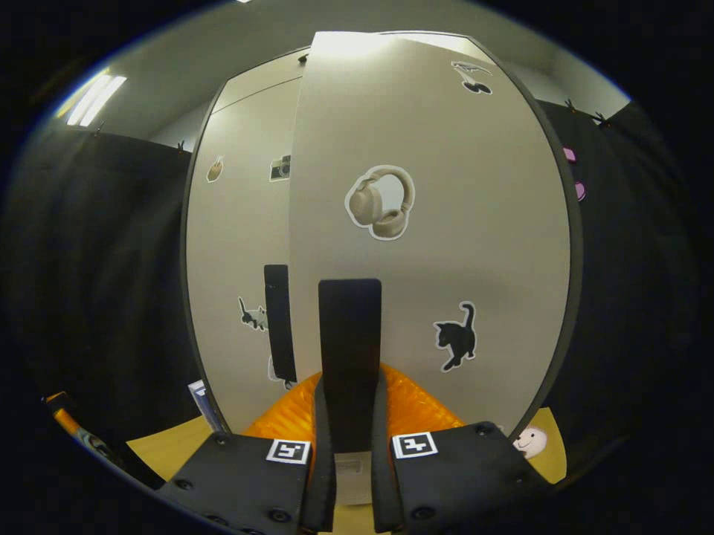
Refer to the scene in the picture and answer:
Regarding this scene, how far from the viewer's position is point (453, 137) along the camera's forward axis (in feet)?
0.437

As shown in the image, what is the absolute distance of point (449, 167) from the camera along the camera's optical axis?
136 mm

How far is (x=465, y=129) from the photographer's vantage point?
13.1 centimetres

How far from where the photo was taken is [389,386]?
11.2cm

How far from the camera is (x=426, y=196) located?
0.140m

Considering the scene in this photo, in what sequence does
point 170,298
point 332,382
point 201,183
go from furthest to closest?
point 170,298, point 201,183, point 332,382

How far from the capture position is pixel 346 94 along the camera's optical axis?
14.6cm

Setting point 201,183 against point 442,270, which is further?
point 201,183

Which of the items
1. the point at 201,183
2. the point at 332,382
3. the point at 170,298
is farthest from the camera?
the point at 170,298

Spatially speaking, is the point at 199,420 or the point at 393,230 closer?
the point at 393,230

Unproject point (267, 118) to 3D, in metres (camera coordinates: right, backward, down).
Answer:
(-0.111, -0.232, -0.217)

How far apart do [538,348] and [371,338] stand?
129 mm

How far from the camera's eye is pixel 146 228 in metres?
0.632

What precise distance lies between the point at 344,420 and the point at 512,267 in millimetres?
149

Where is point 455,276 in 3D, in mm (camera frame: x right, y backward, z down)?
(61, -138, 6)

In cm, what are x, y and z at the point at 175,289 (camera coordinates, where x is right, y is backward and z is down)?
(-73.5, -76.4, 9.7)

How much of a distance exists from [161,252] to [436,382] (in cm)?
101.1

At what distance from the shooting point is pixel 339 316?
0.118 metres

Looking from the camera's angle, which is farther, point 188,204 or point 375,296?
point 188,204

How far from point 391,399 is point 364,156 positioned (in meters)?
0.165

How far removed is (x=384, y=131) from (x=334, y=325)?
0.146 metres

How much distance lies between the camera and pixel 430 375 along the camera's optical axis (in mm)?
142

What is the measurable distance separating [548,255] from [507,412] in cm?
14.1
